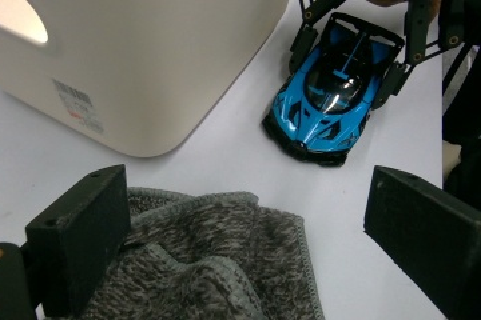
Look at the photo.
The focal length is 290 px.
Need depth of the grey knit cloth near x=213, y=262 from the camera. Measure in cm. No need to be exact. around 13 cm
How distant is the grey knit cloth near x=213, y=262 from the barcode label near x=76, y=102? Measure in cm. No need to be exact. around 11 cm
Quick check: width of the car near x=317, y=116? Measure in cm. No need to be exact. around 6 cm
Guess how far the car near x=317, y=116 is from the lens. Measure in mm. around 211 mm
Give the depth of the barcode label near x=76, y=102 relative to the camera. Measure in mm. around 161 mm
